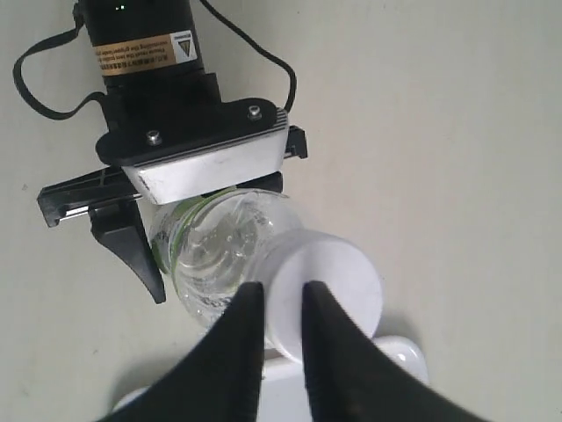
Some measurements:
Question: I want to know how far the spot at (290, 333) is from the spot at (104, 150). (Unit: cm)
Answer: Roughly 11.0 centimeters.

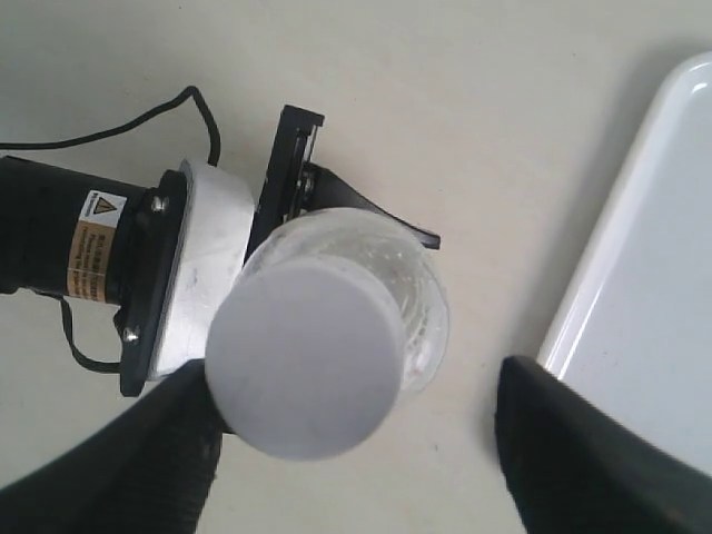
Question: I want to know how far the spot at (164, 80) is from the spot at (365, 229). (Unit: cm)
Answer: Roughly 25.7 centimeters.

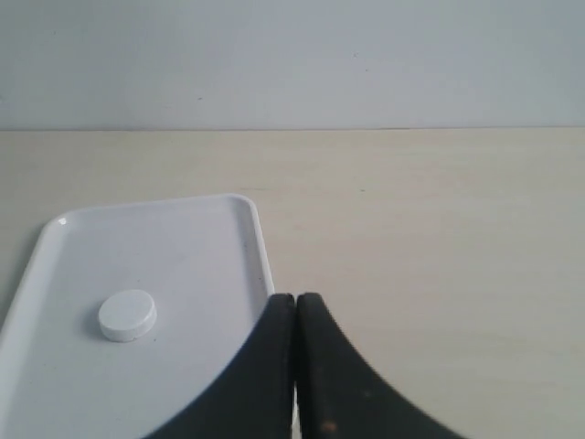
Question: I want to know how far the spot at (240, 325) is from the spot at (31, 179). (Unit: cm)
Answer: Roughly 31.4 centimeters.

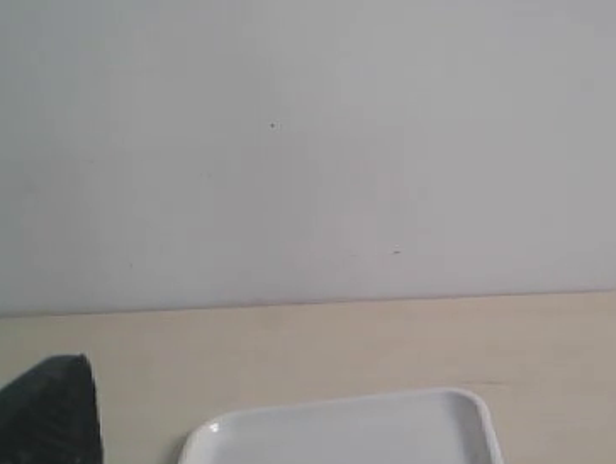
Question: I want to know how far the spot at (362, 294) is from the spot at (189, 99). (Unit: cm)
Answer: Roughly 22.1 centimeters.

